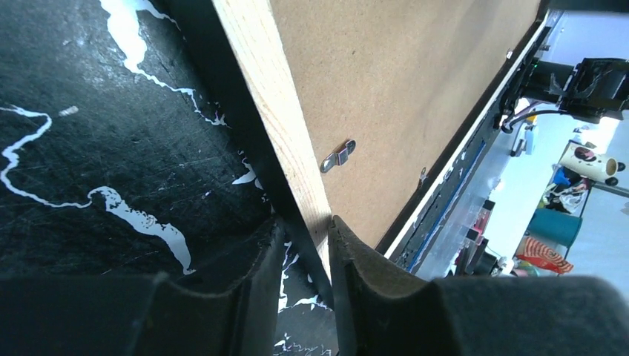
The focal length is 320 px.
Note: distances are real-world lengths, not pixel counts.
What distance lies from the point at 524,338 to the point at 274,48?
0.082 metres

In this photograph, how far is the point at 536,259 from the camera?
92.23 inches

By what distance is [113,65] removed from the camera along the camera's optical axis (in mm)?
74

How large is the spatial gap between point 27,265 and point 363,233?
0.180m

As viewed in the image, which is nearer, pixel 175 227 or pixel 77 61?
pixel 77 61

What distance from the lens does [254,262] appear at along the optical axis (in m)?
0.087

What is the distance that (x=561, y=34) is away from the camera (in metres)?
0.664

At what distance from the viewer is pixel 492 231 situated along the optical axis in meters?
1.177

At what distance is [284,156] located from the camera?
10.8cm

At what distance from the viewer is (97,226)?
0.086 meters

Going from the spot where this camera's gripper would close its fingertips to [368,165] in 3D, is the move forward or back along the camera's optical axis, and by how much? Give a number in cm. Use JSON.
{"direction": "forward", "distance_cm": 3.5}

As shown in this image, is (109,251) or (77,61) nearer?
(77,61)

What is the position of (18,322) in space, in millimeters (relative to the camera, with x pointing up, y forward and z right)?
(-13, 30, -28)

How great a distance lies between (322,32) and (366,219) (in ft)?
0.431

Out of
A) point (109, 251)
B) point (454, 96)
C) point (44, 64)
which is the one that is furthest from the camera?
point (454, 96)

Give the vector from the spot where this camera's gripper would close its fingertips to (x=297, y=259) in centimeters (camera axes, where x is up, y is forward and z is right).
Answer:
(-2.7, 3.3, -0.4)

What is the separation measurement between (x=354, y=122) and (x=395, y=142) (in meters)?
0.059

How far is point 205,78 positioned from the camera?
9.4 centimetres

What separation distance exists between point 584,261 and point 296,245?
291.4 cm

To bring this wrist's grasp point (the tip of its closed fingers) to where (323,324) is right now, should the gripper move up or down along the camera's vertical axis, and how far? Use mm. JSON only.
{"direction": "down", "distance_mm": 99}

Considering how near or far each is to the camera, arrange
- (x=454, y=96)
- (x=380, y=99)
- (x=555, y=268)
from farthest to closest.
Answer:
(x=555, y=268), (x=454, y=96), (x=380, y=99)

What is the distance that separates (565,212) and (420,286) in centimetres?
309.9

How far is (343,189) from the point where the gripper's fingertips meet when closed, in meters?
0.034

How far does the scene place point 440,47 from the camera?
200 millimetres

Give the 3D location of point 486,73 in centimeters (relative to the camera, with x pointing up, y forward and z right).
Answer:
(10.7, 31.4, 17.6)

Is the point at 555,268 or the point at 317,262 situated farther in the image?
the point at 555,268

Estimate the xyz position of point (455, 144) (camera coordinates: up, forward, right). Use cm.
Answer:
(3.5, 30.7, 14.1)
